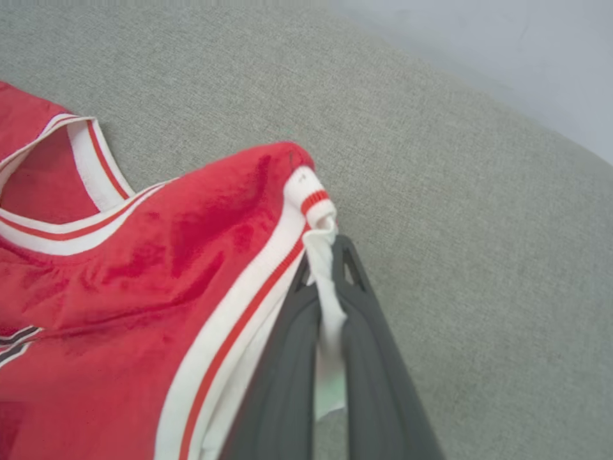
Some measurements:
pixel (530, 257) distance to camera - 218 mm
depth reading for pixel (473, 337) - 196 mm
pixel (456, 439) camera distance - 180 mm
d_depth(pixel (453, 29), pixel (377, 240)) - 179 mm
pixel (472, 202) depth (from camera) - 223 mm
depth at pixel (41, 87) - 209 mm
